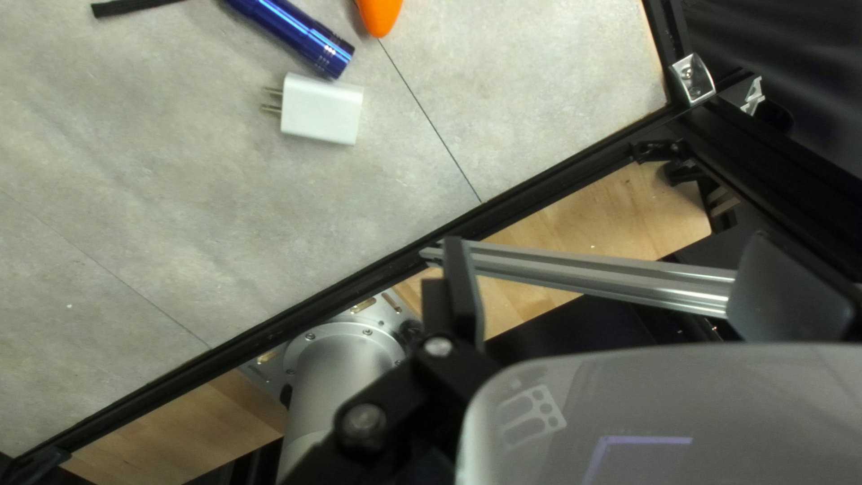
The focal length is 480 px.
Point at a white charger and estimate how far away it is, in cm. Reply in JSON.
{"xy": [321, 103], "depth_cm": 32.2}
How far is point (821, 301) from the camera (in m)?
0.119
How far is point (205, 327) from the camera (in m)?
0.460
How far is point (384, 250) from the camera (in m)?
0.425
